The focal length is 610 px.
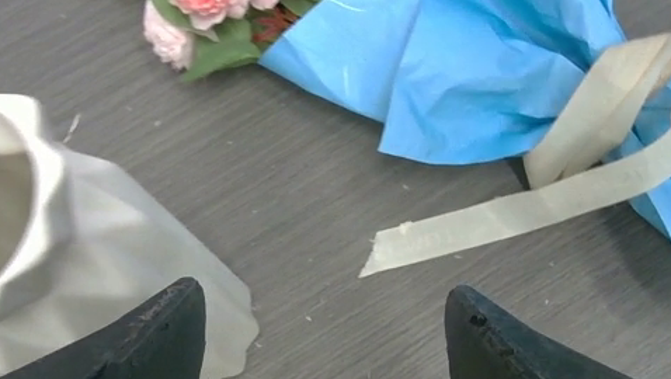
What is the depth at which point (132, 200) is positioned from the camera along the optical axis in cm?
19.9

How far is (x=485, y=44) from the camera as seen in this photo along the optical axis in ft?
1.146

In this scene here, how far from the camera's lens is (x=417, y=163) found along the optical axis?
1.309 feet

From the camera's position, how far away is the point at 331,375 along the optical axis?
0.356 m

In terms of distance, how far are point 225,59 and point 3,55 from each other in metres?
0.181

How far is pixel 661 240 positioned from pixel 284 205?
0.237 m

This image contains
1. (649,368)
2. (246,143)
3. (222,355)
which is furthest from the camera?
(246,143)

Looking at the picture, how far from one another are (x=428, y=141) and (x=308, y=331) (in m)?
0.135

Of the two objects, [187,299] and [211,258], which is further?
[211,258]

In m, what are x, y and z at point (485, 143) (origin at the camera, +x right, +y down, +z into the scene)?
(0.089, -0.027, 0.365)

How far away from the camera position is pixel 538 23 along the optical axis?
1.175 ft

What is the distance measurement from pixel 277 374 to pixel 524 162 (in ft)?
0.653

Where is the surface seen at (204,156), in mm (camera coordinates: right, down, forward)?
(-88, -22, 411)

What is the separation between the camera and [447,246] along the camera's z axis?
378mm

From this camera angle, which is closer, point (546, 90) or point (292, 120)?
point (546, 90)

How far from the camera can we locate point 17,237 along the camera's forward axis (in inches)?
8.10

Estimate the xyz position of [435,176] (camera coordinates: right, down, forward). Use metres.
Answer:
(0.065, -0.008, 0.396)

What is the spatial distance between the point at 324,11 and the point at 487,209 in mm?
158

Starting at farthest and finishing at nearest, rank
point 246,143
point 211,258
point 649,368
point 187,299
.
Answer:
point 246,143 > point 649,368 > point 211,258 > point 187,299

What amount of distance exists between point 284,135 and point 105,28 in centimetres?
16.2

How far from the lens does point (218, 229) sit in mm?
392

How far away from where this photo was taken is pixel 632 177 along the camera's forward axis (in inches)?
12.43
